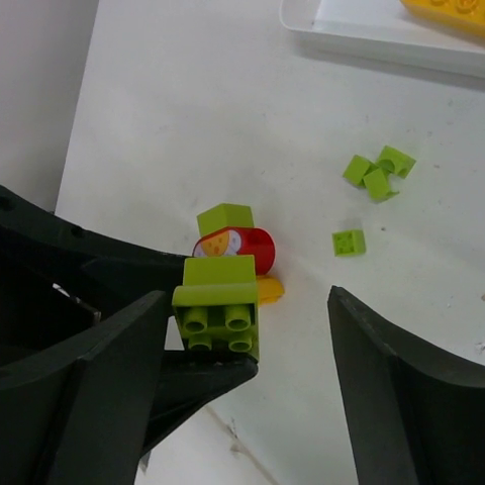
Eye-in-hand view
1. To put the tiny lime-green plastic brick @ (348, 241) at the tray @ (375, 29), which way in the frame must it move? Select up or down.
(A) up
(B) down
A
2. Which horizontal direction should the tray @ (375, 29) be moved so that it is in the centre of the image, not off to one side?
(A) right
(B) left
B
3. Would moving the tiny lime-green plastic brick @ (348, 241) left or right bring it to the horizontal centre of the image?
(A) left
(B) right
A
